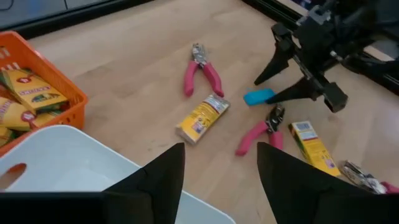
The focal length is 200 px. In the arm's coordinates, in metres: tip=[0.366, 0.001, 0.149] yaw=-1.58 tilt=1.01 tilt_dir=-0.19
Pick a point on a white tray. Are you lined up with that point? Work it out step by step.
White tray: at (62, 162)
Spot straight below the gripper: (174, 208)
Offset right in the image ~ -0.128 m
Offset up in the image ~ 0.039 m
Image right, in the arm's axes = (cos(yaw), sin(yaw)) = (cos(-1.58), sin(-1.58)) = (-0.009, -1.000)
Image up, in the arm's axes = (-sin(yaw), cos(yaw)) = (1.000, -0.009)
Move = offset right * image right + offset up * image up = -0.128 * (-0.009, -1.000) + 0.039 * (1.000, -0.009) = (0.040, 0.128) m
Goal = tip + move = (0.366, 0.001) + (0.040, 0.128) = (0.406, 0.129) m
Distance to move = sqrt(0.040**2 + 0.128**2) = 0.134 m
Lined up (within 0.02 m)? 0.134 >= 0.02, so no
